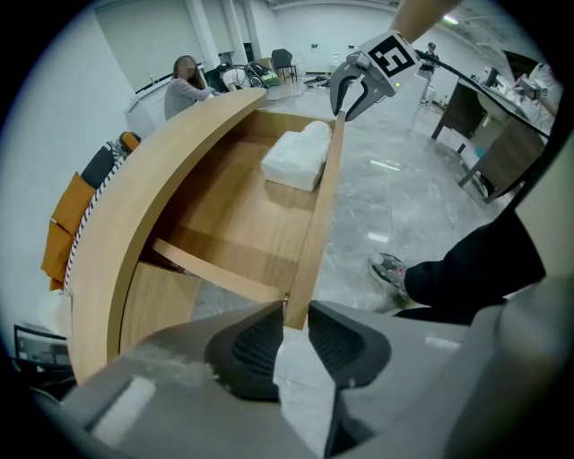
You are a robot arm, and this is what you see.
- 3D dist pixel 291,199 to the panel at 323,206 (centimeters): 7.2
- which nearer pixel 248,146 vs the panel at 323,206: panel at 323,206
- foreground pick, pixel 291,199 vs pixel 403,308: pixel 291,199
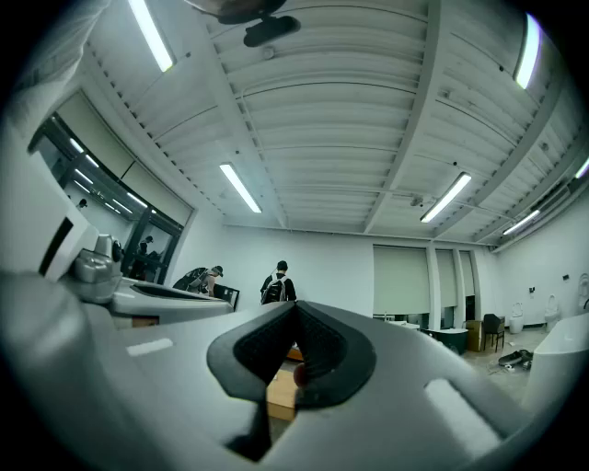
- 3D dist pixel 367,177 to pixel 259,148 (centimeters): 153.4
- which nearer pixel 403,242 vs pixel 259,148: pixel 259,148
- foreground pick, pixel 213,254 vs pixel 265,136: pixel 265,136
